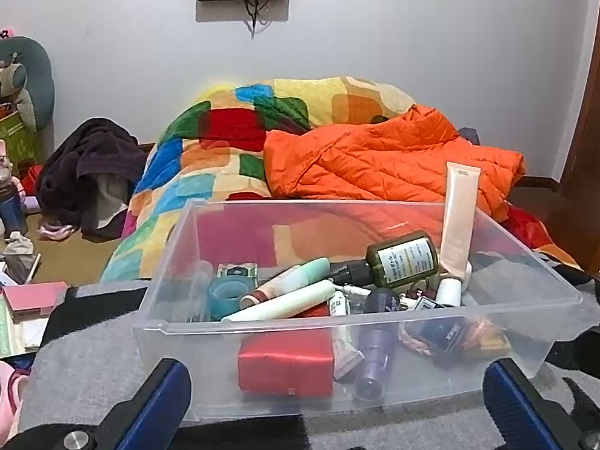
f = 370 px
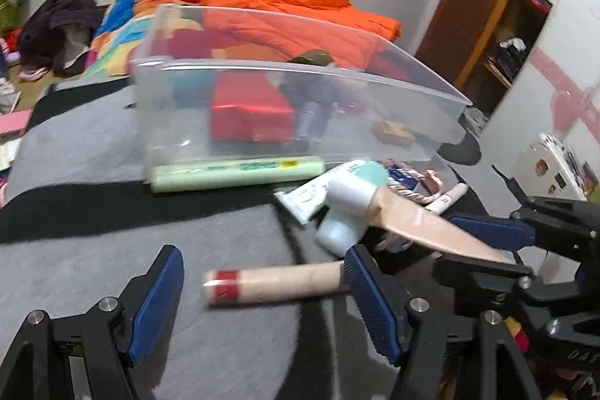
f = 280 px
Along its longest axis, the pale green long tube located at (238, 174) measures 11 cm.
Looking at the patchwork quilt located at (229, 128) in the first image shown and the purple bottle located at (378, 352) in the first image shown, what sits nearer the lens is the purple bottle.
